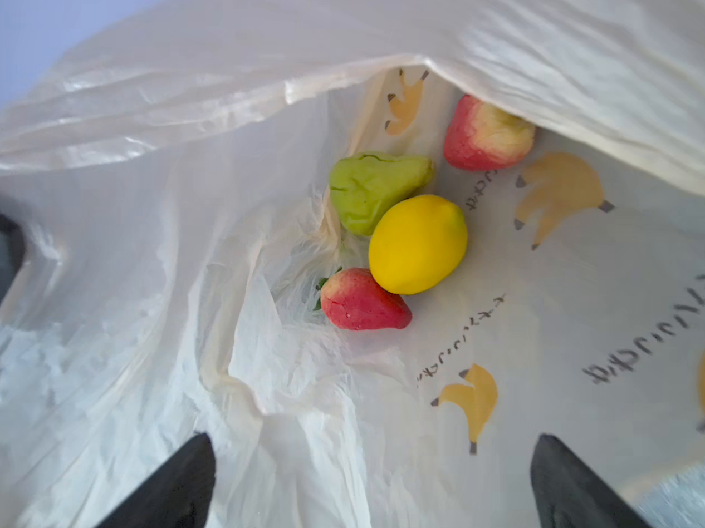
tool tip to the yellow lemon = 7.0 inches.
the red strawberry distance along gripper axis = 7.1 inches.
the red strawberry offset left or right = 0.2 inches left.
